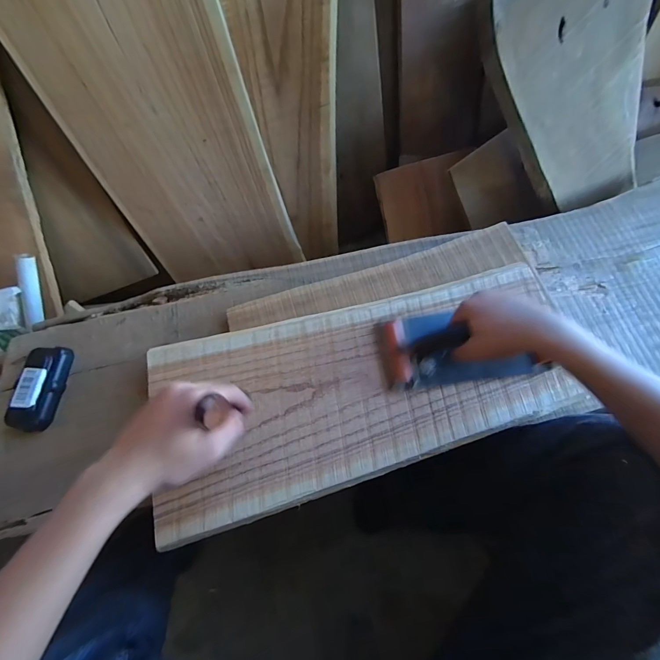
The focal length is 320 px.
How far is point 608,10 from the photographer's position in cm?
45.3

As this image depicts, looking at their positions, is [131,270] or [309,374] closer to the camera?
[309,374]

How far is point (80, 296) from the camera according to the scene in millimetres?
647

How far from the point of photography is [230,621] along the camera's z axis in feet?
1.980

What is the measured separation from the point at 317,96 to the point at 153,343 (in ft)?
1.646

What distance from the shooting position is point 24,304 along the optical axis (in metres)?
0.536

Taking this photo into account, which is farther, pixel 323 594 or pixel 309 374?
pixel 323 594

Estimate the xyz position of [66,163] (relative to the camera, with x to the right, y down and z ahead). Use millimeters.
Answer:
(-437, -277, 529)

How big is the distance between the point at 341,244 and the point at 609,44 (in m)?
0.539

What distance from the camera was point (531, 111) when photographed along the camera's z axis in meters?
0.497

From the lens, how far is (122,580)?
369 mm

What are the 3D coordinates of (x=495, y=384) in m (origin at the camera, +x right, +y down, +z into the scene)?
(0.219, 0.073, 0.423)

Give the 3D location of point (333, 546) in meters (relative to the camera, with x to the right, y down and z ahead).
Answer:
(0.007, 0.442, 0.651)

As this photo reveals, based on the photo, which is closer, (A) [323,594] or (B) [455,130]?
(A) [323,594]

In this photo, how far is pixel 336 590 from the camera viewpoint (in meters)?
0.618

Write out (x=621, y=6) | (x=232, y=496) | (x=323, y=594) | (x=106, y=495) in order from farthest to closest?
(x=323, y=594) → (x=621, y=6) → (x=232, y=496) → (x=106, y=495)

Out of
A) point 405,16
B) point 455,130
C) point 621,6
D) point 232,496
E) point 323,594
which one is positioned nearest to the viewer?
point 232,496

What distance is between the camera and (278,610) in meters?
0.615

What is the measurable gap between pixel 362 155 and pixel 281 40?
0.810 ft

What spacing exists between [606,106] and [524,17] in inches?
9.01

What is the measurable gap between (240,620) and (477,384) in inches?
24.83

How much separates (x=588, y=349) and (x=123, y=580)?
22.04 inches

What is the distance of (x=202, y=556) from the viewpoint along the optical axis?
2.084ft
